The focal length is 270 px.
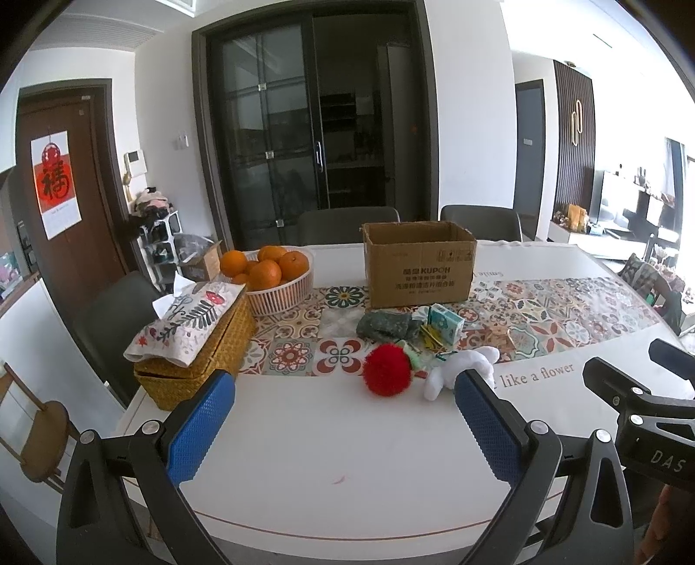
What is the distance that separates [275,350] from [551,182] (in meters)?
3.292

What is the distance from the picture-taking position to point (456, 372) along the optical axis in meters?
0.366

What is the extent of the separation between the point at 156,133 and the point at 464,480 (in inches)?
93.65

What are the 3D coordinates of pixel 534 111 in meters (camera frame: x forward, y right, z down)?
(2.116, 2.427, -2.350)

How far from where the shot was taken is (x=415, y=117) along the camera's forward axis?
59.52 inches

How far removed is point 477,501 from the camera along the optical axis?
22.9cm

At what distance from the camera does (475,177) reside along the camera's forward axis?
1.503 meters

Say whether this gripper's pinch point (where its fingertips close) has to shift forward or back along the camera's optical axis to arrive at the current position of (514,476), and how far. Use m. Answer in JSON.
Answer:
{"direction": "back", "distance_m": 0.076}

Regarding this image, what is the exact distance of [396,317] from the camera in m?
0.515

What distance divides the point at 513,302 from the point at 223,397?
664mm

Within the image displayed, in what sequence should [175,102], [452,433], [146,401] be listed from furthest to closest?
[175,102]
[146,401]
[452,433]

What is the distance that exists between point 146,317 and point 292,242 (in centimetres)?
135.9

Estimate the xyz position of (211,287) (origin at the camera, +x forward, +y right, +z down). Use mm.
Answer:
(436, -238, -14)

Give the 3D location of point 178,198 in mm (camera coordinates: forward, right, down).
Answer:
(1626, -1244, -728)

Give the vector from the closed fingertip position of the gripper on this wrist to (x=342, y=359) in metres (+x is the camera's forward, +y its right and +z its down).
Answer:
(0.345, -0.004, 0.080)

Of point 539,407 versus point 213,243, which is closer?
point 539,407

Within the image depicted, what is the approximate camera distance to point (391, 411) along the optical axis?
371 millimetres

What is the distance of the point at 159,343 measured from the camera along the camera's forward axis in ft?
1.075

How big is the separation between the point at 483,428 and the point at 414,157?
76.59 inches

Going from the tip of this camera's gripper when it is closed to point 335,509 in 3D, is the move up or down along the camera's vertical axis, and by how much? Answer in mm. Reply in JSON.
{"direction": "down", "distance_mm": 226}

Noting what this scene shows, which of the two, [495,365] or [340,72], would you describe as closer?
[495,365]

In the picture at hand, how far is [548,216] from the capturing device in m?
2.346

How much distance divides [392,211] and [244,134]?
51.77 inches

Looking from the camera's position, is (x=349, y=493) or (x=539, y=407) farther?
(x=539, y=407)

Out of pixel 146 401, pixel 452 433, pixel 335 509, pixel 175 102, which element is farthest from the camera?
pixel 175 102

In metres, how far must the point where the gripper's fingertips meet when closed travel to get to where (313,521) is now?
0.262

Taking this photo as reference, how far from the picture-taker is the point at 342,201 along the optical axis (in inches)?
76.81
